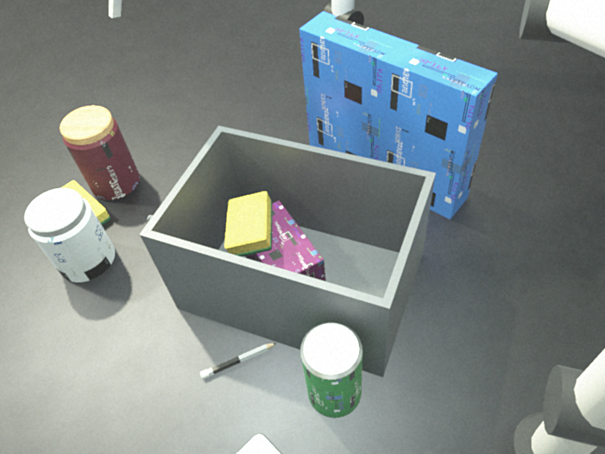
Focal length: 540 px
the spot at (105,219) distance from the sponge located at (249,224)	306mm
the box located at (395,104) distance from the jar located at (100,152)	446mm
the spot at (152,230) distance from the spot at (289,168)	207mm
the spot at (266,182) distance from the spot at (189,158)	234mm
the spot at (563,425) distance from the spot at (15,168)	941mm
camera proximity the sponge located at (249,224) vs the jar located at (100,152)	The sponge
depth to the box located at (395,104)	736mm
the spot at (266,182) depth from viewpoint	780mm
